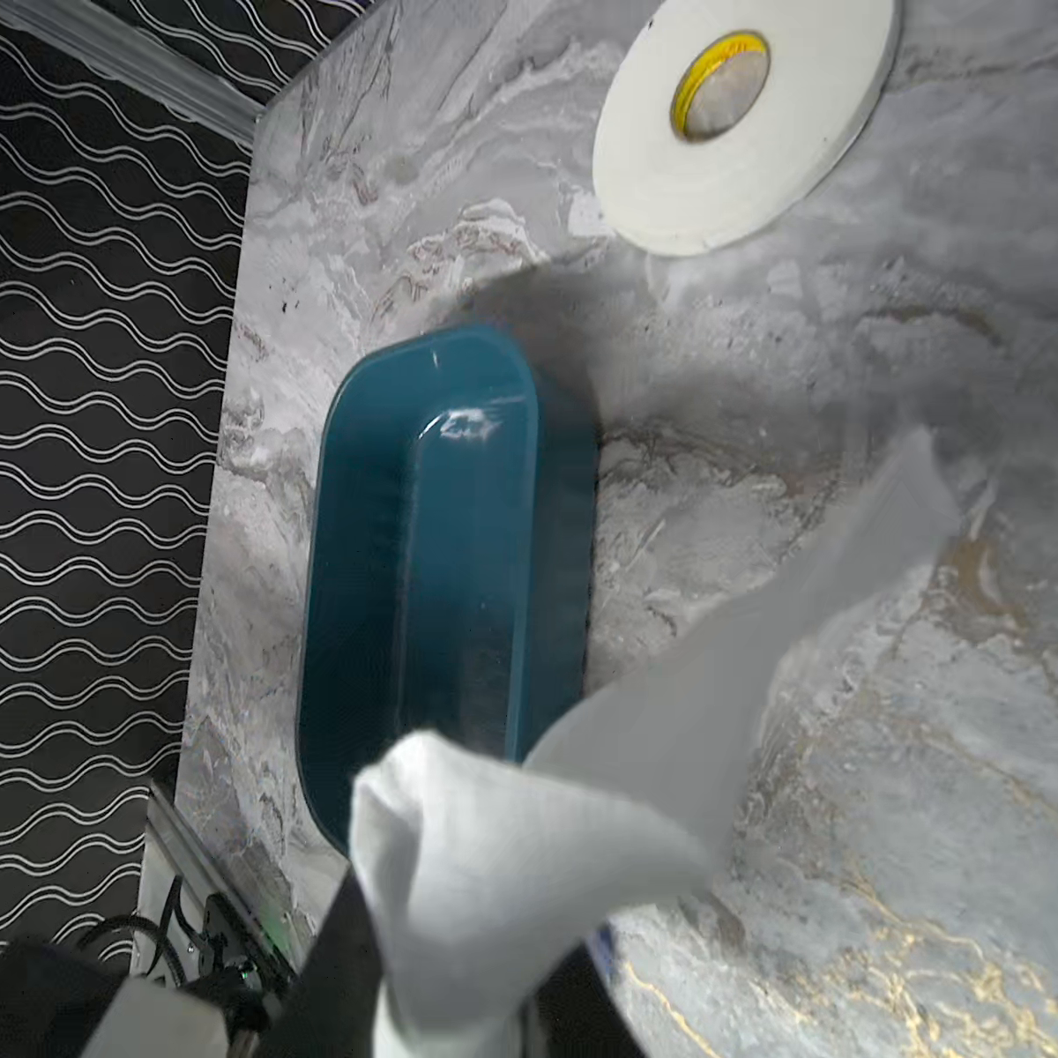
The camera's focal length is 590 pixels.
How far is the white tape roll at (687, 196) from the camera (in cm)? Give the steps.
Actual span: about 11.7 cm
Edges: (597, 127), (860, 127)
Apparent span = 860 - 597 = 263 px
Depth = focal length * actual span / apparent span = 590 * 11.7 / 263 = 26.2 cm
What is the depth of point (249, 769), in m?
0.524
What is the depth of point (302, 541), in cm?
49.3
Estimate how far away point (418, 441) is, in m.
0.375
